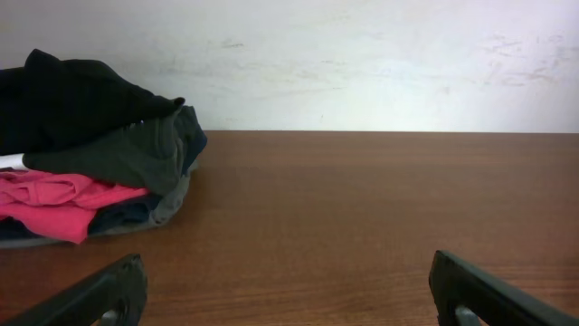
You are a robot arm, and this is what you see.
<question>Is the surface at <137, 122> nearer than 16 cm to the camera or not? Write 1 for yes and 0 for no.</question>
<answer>0</answer>
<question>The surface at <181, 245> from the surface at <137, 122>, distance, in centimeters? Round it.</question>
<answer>roughly 16 cm</answer>
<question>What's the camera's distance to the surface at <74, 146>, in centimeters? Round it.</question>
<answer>roughly 32 cm</answer>
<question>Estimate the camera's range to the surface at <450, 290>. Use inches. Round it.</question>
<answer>roughly 3 in</answer>
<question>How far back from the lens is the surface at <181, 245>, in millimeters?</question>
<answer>roughly 334 mm</answer>
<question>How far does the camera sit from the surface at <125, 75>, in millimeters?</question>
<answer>roughly 548 mm</answer>
